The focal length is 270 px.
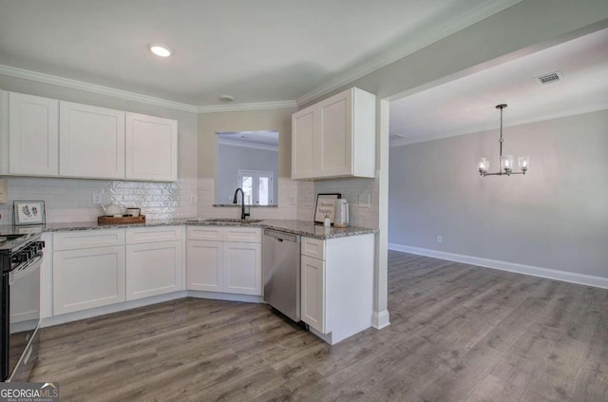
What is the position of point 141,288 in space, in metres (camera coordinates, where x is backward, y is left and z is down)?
(-2.78, 1.70, 0.91)

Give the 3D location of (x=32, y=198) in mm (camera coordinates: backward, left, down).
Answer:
(-2717, 2762, -29)

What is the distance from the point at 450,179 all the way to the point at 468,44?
3.80 metres

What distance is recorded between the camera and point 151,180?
3123mm

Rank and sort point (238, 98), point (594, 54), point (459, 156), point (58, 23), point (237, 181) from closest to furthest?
1. point (58, 23)
2. point (594, 54)
3. point (238, 98)
4. point (459, 156)
5. point (237, 181)

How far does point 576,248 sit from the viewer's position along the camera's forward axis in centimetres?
388

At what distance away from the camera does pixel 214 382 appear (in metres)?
1.71

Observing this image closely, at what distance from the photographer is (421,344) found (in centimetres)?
220

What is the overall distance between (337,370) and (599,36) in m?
3.21

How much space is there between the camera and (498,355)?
6.75ft

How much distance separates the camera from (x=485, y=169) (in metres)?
4.23

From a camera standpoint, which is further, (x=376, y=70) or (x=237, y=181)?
(x=237, y=181)

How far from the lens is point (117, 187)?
3146mm

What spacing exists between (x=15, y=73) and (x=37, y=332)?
2.50 meters

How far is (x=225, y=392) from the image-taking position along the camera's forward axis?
1.62m

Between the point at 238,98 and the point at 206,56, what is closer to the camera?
the point at 206,56

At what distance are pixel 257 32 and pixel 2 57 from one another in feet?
7.89

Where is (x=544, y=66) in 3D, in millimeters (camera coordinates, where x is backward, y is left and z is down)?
(-2545, -2297, -1287)

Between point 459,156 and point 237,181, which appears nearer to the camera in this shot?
point 459,156

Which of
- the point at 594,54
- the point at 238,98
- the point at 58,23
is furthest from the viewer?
the point at 238,98

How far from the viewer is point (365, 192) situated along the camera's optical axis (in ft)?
8.54

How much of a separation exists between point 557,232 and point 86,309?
20.0 ft

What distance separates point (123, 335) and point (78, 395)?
72 cm
